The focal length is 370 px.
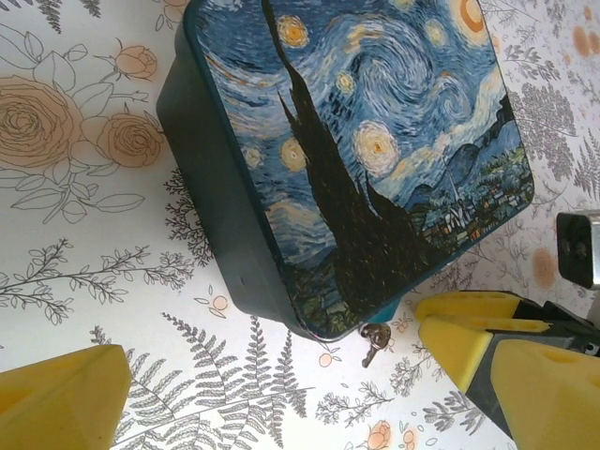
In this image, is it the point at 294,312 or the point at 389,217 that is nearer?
the point at 294,312

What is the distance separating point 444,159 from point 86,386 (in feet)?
0.527

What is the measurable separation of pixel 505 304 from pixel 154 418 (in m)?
0.210

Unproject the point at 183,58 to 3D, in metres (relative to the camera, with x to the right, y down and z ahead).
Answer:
(-0.041, -0.057, 0.124)

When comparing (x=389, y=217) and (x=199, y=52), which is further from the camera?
(x=389, y=217)

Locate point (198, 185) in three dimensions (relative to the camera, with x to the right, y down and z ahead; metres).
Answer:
(-0.047, -0.018, 0.165)

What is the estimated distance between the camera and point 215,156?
133mm

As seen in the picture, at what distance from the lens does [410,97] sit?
0.164 meters

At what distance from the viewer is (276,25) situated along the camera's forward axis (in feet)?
0.428

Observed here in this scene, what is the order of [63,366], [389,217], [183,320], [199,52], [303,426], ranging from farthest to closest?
1. [303,426]
2. [183,320]
3. [389,217]
4. [199,52]
5. [63,366]

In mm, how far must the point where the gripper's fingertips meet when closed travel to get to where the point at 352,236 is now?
57

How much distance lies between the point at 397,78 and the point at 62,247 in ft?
0.532

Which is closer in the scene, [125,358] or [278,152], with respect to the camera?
[125,358]

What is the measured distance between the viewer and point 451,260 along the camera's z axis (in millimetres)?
167

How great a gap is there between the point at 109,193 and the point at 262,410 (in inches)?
5.24

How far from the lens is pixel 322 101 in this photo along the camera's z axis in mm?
138

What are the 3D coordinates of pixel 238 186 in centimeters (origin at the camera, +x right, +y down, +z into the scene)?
(-2.2, -1.4, 12.5)

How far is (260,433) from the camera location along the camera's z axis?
189mm

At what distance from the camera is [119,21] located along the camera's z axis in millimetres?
176

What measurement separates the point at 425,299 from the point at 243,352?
0.127 m

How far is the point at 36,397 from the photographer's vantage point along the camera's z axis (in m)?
0.066

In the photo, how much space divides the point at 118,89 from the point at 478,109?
0.180 m

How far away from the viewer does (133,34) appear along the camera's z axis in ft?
0.585

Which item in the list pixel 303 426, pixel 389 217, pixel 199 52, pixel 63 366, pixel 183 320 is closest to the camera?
pixel 63 366

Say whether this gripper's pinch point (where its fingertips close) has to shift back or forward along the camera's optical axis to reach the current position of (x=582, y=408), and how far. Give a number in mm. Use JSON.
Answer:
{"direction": "back", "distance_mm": 29}

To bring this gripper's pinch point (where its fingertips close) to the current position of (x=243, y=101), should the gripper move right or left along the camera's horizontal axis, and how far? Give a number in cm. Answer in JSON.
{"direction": "left", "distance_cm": 2.2}

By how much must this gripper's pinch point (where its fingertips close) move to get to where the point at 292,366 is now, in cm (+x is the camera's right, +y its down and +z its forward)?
(-0.8, 4.4, 10.9)
